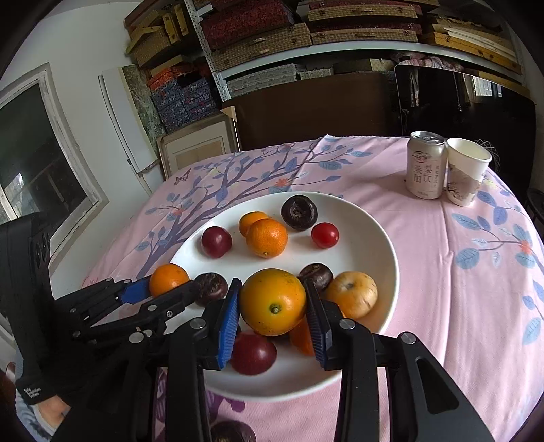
- farther from camera (pixel (x=359, y=160) vs pixel (x=213, y=165)): Pixel (x=213, y=165).
- sensor-to-yellow-orange fruit seen at (x=273, y=301) distance: 9.7 centimeters.
- distance between pixel (x=334, y=402) and pixel (x=302, y=232): 19.9 centimeters.
